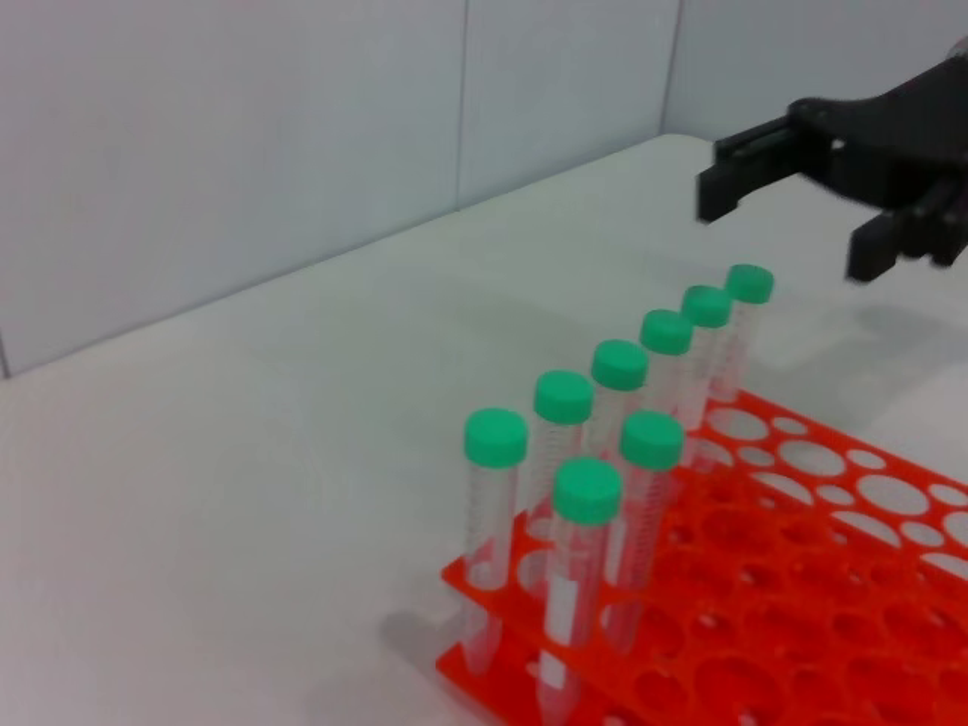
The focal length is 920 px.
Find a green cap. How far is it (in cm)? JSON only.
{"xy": [586, 483], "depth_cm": 28.1}
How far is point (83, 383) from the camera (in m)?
0.517
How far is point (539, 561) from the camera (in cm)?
35.2
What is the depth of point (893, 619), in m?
0.345
